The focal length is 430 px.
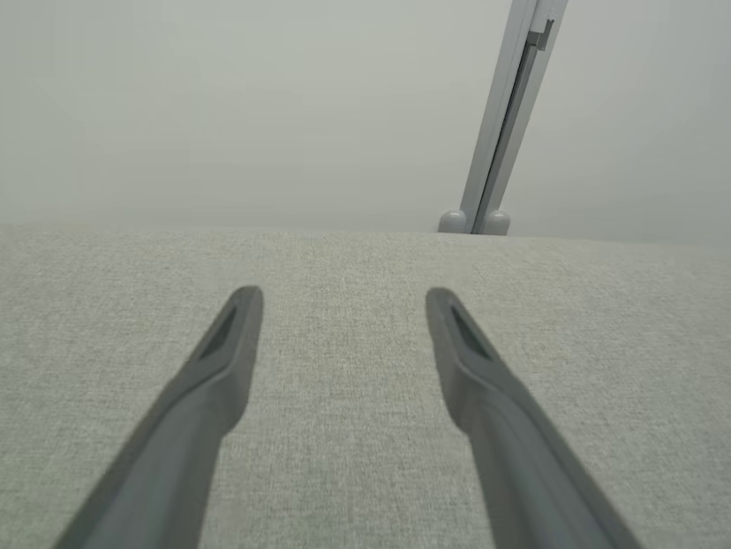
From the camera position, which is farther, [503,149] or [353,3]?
[503,149]

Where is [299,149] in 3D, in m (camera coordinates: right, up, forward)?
(-0.090, 0.171, 0.588)

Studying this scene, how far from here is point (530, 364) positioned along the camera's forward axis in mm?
235

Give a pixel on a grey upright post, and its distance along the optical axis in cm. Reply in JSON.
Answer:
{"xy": [510, 97], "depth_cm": 57.8}

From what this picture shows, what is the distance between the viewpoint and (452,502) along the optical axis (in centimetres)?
17.1

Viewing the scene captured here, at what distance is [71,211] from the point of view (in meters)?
0.622

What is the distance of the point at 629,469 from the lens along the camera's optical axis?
188 millimetres

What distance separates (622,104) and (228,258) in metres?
0.565

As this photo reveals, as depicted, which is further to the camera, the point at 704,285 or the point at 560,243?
the point at 560,243

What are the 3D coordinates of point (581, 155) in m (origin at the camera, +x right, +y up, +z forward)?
(0.312, 0.173, 0.624)

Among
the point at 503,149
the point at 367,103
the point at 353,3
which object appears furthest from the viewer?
the point at 503,149

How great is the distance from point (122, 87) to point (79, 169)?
143 millimetres

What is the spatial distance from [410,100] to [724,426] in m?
0.473

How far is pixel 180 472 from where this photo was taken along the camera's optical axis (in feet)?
0.206

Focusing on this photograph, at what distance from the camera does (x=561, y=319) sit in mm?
271

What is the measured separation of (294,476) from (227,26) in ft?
1.664

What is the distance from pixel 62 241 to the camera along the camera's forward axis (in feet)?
1.037

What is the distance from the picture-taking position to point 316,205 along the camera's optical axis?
2.102 feet
